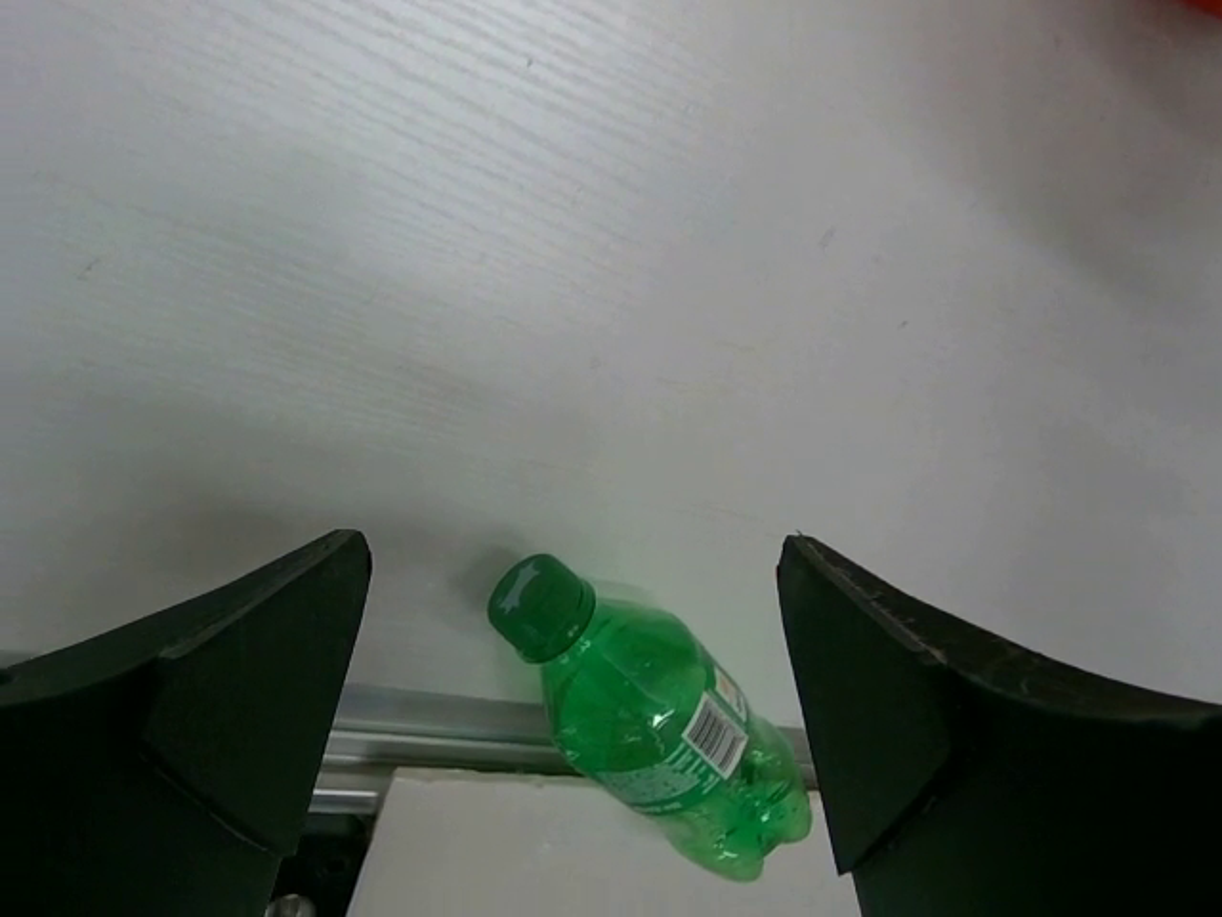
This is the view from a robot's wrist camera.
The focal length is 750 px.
Find the true width of the green bottle. [millimetres] Number only.
61

Of the two, the green bottle and the metal rail, which one is farther back?
metal rail

